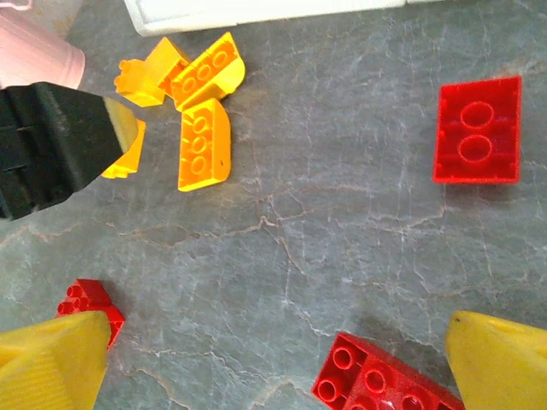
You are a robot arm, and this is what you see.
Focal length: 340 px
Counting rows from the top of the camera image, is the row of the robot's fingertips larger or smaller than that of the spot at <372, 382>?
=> smaller
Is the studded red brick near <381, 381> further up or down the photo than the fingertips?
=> down
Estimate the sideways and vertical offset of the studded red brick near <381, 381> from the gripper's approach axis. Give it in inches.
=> 1.7 in right, 2.3 in down
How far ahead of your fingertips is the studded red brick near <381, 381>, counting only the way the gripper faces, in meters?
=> approx. 0.025 m
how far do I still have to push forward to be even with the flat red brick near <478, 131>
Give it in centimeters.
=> approx. 7.7 cm
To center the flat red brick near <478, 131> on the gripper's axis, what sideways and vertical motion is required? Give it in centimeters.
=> 8.8 cm right, 3.7 cm up
